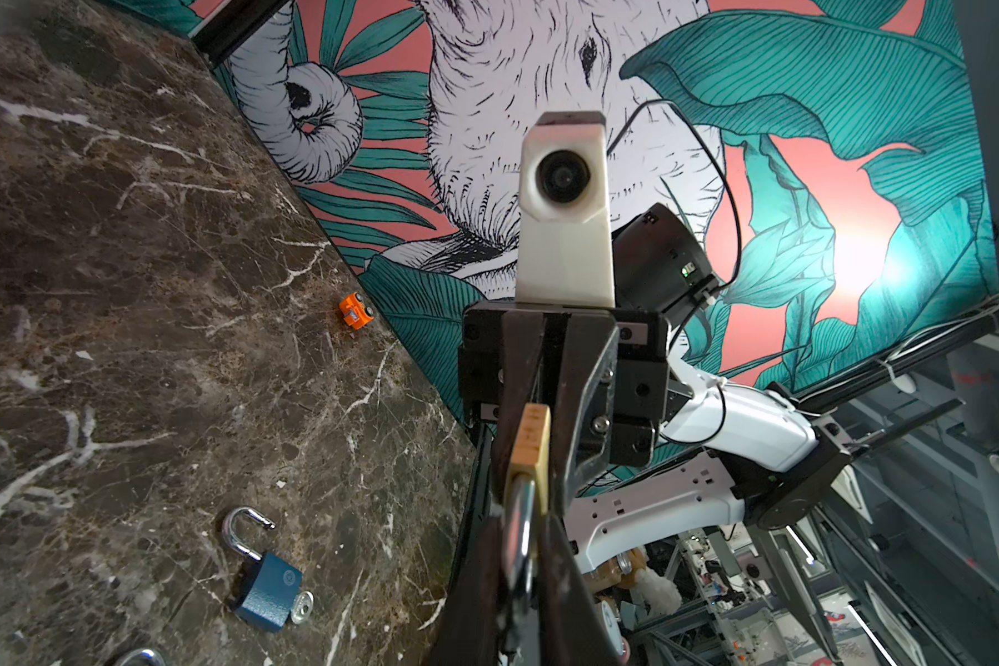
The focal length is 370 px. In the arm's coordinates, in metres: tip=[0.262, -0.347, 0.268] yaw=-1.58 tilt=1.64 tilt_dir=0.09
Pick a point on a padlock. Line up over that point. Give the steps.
Padlock: pixel (270, 600)
Spot straight below the gripper: below the picture
Offset right in the picture ~ 0.055 m
Offset up in the picture ~ 0.115 m
Picture right, in the arm's axes = (cos(yaw), sin(yaw)) = (cos(-1.58), sin(-1.58)) = (-0.009, -1.000)
Picture up, in the arm's axes = (-sin(yaw), cos(yaw)) = (1.000, -0.009)
Move = offset right * picture right + offset up * picture up = 0.055 * (-0.009, -1.000) + 0.115 * (1.000, -0.009) = (0.115, -0.056) m
Goal = tip + move = (0.262, -0.347) + (0.115, -0.056) = (0.377, -0.403) m
Length of the move = sqrt(0.115**2 + (-0.056)**2) = 0.128 m
Lined up before moving (within 0.02 m)? 0.128 >= 0.02, so no
